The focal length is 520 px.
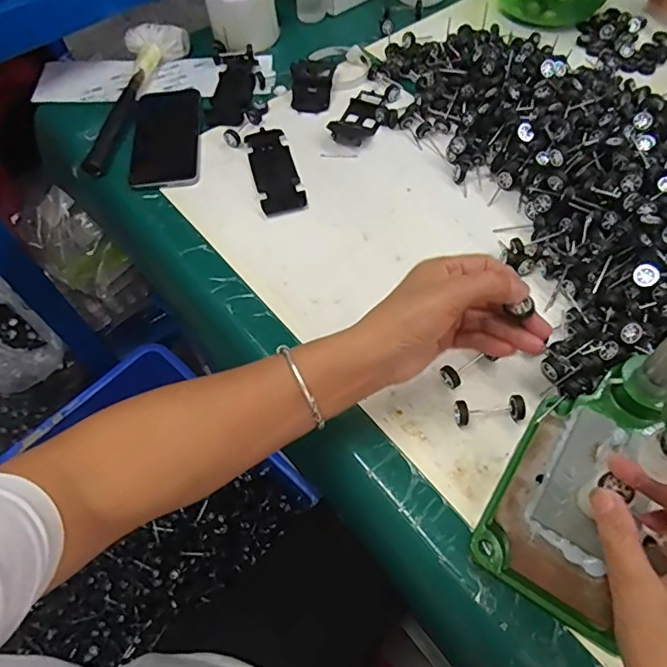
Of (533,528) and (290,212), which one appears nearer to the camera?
(533,528)

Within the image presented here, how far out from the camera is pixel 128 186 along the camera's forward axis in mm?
583

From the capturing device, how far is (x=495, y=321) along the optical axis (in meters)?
0.37

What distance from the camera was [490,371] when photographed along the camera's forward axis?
0.44 meters

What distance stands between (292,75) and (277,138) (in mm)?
118

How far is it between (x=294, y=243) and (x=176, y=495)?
0.894 ft

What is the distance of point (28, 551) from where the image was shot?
0.28 meters

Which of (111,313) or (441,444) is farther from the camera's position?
(111,313)

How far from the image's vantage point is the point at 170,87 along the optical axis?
2.188 ft

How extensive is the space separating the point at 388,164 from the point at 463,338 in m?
0.28

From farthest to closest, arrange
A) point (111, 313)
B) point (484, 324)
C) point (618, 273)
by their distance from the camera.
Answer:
point (111, 313)
point (618, 273)
point (484, 324)

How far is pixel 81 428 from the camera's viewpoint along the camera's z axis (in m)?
0.34

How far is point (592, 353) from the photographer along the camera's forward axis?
423 mm

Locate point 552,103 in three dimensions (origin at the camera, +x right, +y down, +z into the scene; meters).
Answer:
(0.229, -0.240, 0.539)

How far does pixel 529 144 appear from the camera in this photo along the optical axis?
529mm

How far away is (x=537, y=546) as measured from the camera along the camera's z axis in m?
0.34

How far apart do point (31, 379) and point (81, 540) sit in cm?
89.2

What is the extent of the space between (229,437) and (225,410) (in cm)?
1.7

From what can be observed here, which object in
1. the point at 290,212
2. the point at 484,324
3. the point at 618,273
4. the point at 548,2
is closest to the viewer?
the point at 484,324

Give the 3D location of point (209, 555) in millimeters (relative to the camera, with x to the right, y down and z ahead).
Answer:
(-216, 387, 920)

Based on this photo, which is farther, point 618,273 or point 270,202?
point 270,202

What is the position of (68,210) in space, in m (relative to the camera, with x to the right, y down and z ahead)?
(-0.406, -0.190, 0.814)

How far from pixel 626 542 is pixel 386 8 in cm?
73.1
